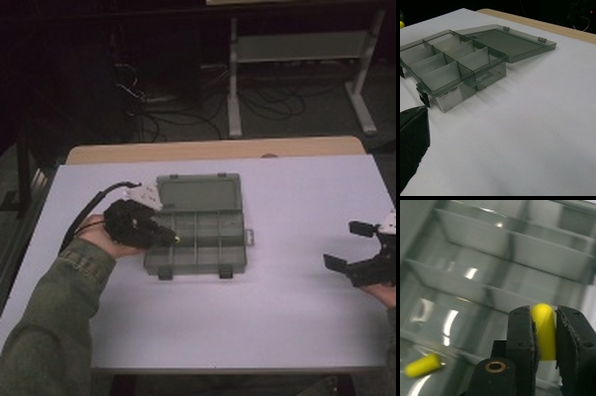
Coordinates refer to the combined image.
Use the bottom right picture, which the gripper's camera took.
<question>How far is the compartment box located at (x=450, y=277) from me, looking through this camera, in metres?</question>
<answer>0.19 metres</answer>
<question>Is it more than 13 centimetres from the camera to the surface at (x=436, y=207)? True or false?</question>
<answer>True</answer>
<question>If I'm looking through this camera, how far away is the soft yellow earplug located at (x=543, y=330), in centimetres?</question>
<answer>9 centimetres</answer>
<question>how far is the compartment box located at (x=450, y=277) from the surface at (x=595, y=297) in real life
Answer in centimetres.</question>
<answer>12 centimetres</answer>
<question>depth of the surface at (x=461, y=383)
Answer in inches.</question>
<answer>8 inches</answer>
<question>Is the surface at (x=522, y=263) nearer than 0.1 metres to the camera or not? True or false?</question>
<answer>False</answer>
